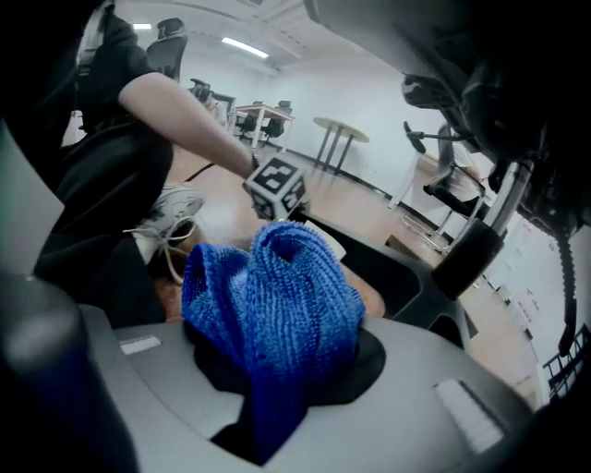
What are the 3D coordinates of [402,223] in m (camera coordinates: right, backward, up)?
(0.991, -1.090, 0.082)

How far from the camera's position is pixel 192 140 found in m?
0.17

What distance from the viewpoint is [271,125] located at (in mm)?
2680

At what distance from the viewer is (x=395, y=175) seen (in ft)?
6.48

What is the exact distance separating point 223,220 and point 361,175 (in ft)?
8.56

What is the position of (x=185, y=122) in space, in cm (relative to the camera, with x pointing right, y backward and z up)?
(-16.6, -14.6, 16.7)

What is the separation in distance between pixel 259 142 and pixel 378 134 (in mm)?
2414

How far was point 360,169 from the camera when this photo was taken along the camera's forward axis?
2283mm

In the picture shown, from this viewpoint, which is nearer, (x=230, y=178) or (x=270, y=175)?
(x=270, y=175)

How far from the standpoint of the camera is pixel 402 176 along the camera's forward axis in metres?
1.92

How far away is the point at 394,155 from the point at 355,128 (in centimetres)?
87.6

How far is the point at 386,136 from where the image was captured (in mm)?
1861

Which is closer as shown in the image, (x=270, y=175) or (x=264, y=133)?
(x=270, y=175)

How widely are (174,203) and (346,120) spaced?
3.06 meters

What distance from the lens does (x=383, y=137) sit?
6.203ft

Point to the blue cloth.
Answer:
(276,297)

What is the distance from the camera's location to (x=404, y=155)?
179.1 cm

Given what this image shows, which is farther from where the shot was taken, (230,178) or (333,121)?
(333,121)
